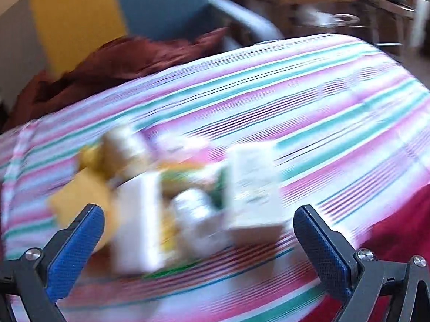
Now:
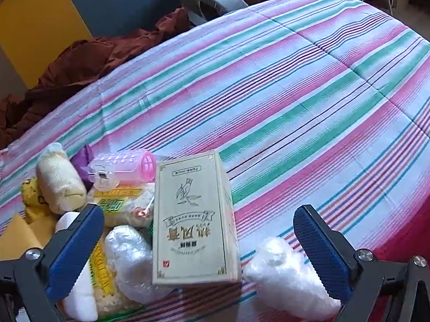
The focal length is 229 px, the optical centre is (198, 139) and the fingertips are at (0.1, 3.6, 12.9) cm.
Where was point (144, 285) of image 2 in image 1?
[210, 236]
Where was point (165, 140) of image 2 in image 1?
[215, 135]
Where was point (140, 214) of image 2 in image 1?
[204, 184]
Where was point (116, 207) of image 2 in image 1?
[181, 178]
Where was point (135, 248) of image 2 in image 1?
[204, 206]
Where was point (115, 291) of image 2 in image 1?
[176, 245]
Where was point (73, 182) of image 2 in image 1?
[144, 152]
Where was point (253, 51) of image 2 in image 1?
[288, 78]
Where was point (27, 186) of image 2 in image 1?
[90, 150]
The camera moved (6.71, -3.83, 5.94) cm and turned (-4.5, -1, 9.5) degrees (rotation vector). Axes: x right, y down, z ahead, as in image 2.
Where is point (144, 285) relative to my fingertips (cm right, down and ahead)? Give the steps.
Match in image 1: (210, 236)
Lens distortion: too large to triangulate
Depth by eye ≈ 14.6 cm
Right of the camera ≈ -4.2 cm
Down from the camera ≈ 11.3 cm
From the fingertips = (right, down, depth) − fingertips = (-4.2, 11.3, 14.6) − (0.1, 3.6, 12.9) = (-4.3, 7.7, 1.7) cm
Between the fingers? no
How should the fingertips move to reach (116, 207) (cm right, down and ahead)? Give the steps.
Match in image 1: (181, 178)
Lens distortion: too large to triangulate
Depth by eye ≈ 18.9 cm
Right of the camera ≈ -7.3 cm
Down from the camera ≈ 6.1 cm
From the fingertips = (right, down, depth) − fingertips = (-7.3, 6.1, 18.9) − (0.1, 3.6, 12.9) = (-7.4, 2.5, 6.0) cm
Between the fingers? no
